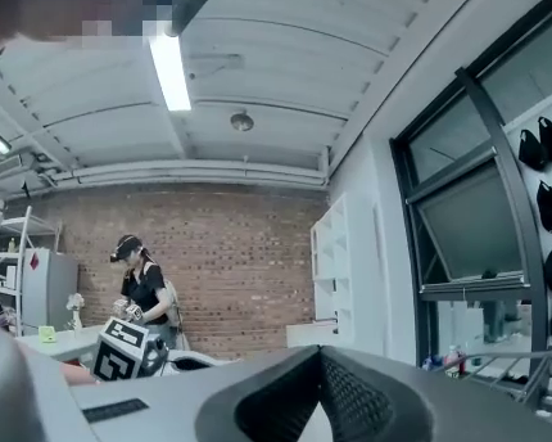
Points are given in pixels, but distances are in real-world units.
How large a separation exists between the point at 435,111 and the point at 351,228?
130.6cm

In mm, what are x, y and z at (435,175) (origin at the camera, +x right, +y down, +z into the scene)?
(1176, -395, 1153)

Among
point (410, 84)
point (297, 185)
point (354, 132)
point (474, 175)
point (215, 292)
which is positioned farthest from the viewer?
point (297, 185)

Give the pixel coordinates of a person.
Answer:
(141,280)

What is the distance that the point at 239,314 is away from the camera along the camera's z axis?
7.020 ft

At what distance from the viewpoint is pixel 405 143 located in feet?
5.57

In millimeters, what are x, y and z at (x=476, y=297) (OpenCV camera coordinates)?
(1193, 431, 710)

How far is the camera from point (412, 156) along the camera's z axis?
163.9 centimetres

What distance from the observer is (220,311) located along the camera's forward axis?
2133mm

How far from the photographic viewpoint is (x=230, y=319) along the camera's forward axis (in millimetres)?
2113

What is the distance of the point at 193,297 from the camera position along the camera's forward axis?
2.16 meters

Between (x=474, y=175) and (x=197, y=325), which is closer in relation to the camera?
(x=474, y=175)

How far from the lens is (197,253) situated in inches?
91.72

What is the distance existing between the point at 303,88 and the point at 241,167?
1.08 metres

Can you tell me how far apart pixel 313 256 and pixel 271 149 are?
1.48 meters

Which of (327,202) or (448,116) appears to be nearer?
(448,116)

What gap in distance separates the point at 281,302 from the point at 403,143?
227.8 centimetres

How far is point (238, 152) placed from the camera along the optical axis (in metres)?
2.61
